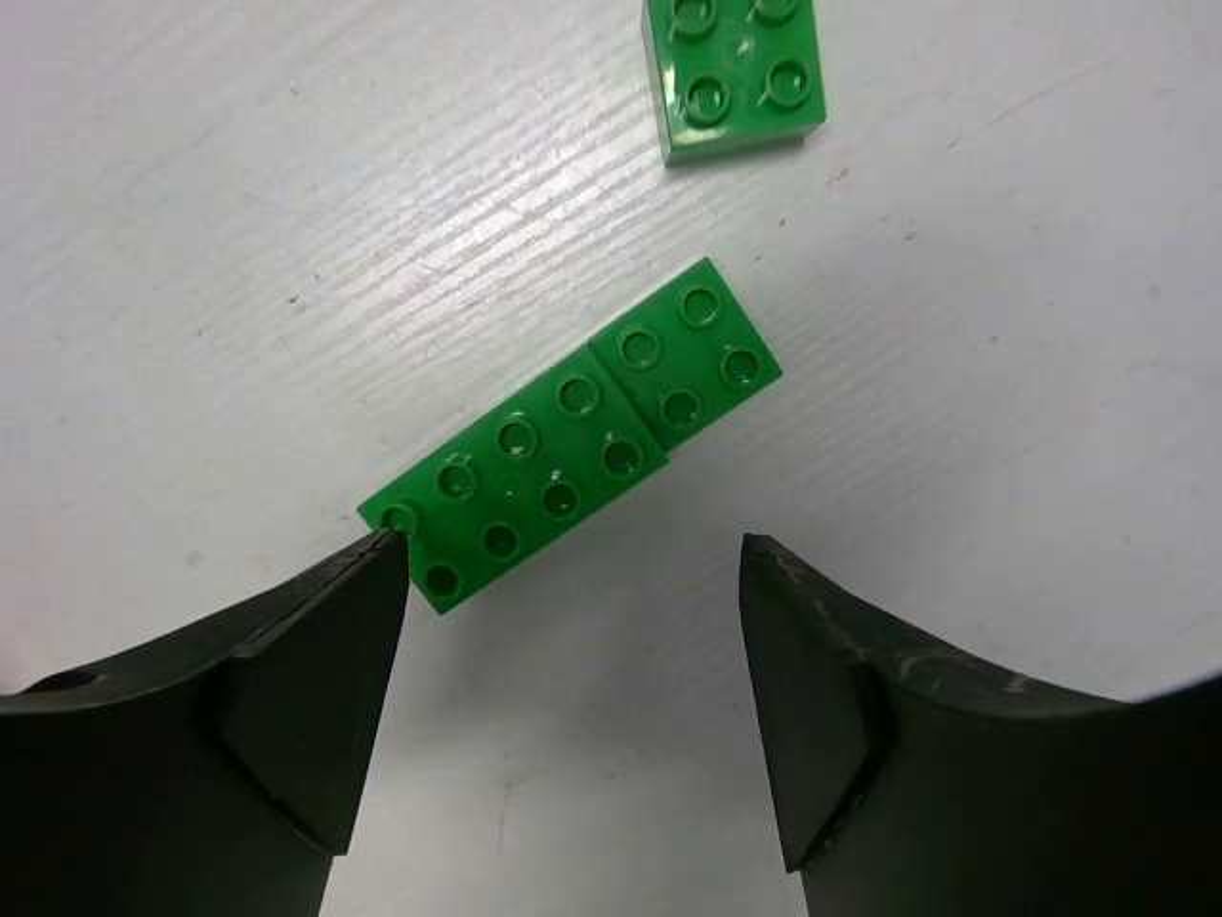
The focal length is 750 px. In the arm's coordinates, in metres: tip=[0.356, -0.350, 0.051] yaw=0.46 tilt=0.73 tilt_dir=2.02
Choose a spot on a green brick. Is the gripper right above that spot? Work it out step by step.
Green brick: pixel (690, 358)
Where the gripper would land: (571, 532)
Gap right in the image ≈ 0.025 m
Gap up in the image ≈ 0.038 m
Image right, in the arm's axes = (cos(yaw), sin(yaw)) = (cos(0.46), sin(0.46)) = (0.896, 0.444)
Image up, in the arm's axes = (-sin(yaw), cos(yaw)) = (-0.444, 0.896)
Move = gap right × image right + gap up × image up = 0.025 × (0.896, 0.444) + 0.038 × (-0.444, 0.896) = (0.006, 0.045) m
New position = tip + move = (0.356, -0.350) + (0.006, 0.045) = (0.362, -0.305) m
Length of the move = √(0.006² + 0.045²) = 0.045 m
Lined up (within 0.02 m)? 0.045 ≥ 0.02, so no
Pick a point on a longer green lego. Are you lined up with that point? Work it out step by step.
Longer green lego: pixel (592, 428)
Where the gripper would land: (571, 532)
Gap right in the image ≈ 0.005 m
Gap up in the image ≈ 0.023 m
Image right, in the arm's axes = (cos(yaw), sin(yaw)) = (cos(0.46), sin(0.46)) = (0.896, 0.444)
Image up, in the arm's axes = (-sin(yaw), cos(yaw)) = (-0.444, 0.896)
Move = gap right × image right + gap up × image up = 0.005 × (0.896, 0.444) + 0.023 × (-0.444, 0.896) = (-0.006, 0.023) m
New position = tip + move = (0.356, -0.350) + (-0.006, 0.023) = (0.350, -0.327) m
Length of the move = √((-0.006)² + 0.023²) = 0.024 m
Lined up (within 0.02 m)? 0.024 ≥ 0.02, so no
